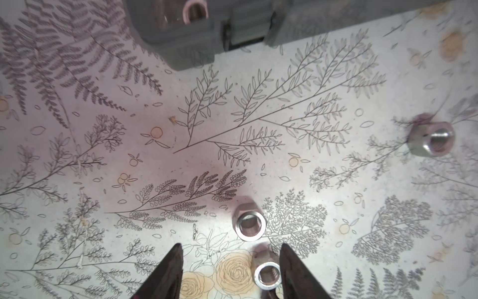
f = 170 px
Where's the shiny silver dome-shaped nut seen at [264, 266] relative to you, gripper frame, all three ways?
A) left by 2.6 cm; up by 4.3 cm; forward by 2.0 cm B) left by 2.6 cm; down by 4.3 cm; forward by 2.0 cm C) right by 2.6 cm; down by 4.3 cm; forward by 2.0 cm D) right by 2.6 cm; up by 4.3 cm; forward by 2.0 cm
C
